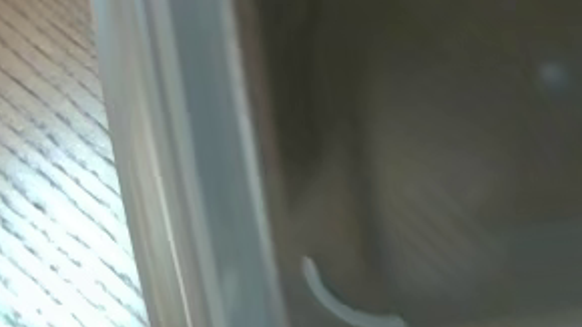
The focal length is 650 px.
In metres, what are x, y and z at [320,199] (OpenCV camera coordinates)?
(0.008, 0.011, 0.194)

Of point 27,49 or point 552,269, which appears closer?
point 27,49

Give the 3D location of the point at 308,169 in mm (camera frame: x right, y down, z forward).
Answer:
(5, 2, 191)

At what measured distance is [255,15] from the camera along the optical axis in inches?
6.99

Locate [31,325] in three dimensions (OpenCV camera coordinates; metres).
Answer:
(-0.081, 0.050, 0.199)

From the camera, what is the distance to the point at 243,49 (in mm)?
179

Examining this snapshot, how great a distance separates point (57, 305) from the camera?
0.197 meters

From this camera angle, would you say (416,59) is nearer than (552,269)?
Yes

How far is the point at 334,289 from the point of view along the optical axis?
0.203m

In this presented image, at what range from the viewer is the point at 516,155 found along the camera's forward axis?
0.195 metres

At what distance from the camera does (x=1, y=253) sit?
19.1cm

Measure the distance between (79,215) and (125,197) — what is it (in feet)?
0.051

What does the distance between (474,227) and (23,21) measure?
143mm

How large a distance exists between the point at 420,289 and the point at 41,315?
11.8 cm

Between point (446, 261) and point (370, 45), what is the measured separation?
0.071m

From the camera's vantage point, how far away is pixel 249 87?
0.182 meters

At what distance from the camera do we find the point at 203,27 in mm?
172

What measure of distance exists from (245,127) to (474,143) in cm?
6.7

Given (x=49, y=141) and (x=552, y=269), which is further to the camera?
(x=552, y=269)

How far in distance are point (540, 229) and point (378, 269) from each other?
0.051 meters

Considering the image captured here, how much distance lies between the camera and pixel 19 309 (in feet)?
0.645
